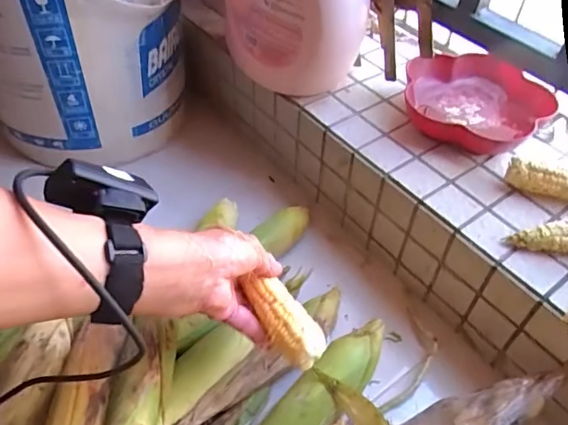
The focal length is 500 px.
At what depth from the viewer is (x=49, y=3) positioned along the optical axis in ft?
1.769

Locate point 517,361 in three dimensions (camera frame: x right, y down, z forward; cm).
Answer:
(23.8, 15.2, 50.7)

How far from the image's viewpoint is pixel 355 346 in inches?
19.69

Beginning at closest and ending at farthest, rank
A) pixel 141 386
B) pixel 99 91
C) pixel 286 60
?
pixel 141 386 → pixel 286 60 → pixel 99 91

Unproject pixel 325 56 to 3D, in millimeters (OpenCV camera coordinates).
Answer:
(49, -182, 583)

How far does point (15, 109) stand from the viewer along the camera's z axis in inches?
25.98

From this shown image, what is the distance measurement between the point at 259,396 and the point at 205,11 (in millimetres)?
615

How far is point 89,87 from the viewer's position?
0.638 metres

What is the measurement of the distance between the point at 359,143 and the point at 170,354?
313 mm

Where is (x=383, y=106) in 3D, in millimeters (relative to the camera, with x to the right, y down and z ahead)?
(128, -137, 645)

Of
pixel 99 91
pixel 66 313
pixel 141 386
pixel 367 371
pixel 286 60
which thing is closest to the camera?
pixel 66 313

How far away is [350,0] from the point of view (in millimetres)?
541

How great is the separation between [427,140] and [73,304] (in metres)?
0.440

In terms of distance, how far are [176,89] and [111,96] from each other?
11.4cm

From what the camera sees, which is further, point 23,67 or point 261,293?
point 23,67

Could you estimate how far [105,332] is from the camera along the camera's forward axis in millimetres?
468

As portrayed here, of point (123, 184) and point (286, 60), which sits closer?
point (123, 184)

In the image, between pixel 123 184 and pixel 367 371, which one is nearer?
pixel 123 184

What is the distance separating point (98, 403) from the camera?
415 mm

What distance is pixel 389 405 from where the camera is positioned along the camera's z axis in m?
0.511

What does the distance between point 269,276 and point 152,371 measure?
0.425 ft

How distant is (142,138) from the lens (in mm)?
729

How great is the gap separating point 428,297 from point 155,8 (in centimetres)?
47.0
